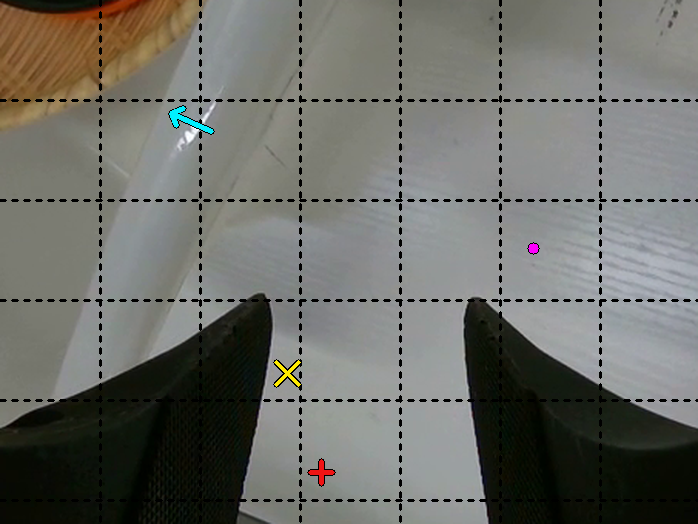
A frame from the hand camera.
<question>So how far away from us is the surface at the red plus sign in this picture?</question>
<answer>34.9 cm</answer>
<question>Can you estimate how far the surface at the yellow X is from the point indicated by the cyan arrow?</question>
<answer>22.2 cm</answer>
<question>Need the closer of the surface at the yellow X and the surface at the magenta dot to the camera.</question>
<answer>the surface at the magenta dot</answer>
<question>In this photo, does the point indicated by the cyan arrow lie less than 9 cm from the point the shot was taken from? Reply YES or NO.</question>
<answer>NO</answer>
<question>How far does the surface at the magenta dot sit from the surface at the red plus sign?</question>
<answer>18.8 cm</answer>
